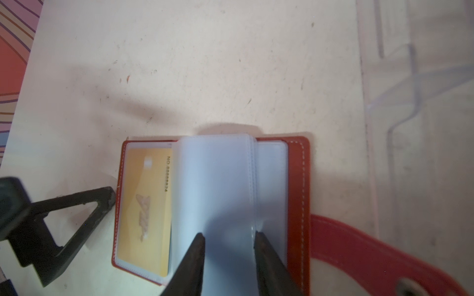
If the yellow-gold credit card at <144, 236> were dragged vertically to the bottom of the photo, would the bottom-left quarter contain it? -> yes
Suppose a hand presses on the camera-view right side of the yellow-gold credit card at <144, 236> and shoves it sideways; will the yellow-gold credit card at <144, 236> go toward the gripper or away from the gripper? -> away from the gripper
